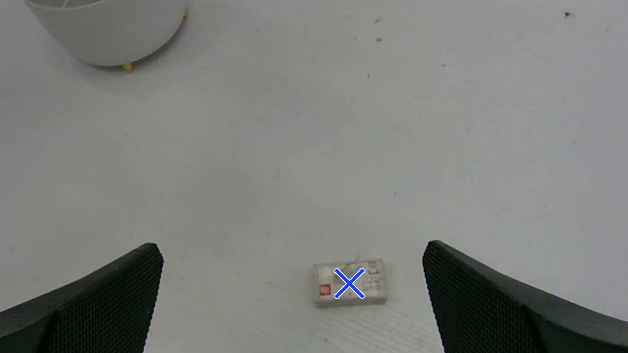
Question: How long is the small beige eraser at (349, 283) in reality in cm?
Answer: Approx. 5.3cm.

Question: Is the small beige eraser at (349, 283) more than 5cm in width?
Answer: No.

